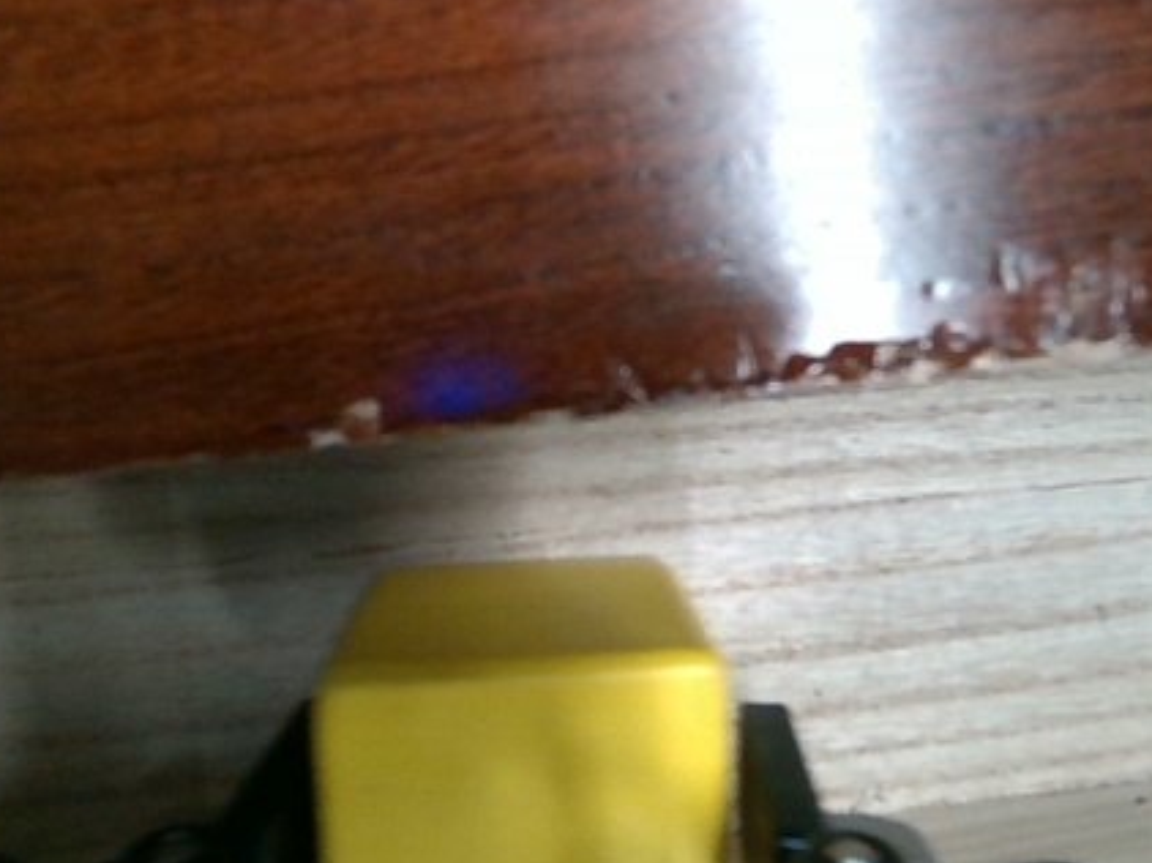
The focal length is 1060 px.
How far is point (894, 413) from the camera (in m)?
0.182
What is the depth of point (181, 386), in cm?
8.5
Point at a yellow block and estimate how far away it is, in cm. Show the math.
Position in the image: (522, 725)
Endpoints: (320, 791), (727, 791)
Apparent size = 727 - 320 = 407 px
Actual size: about 4.9 cm
Distance = focal length * actual size / apparent size = 1060 * 4.9 / 407 = 12.8 cm
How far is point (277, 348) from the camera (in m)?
0.086
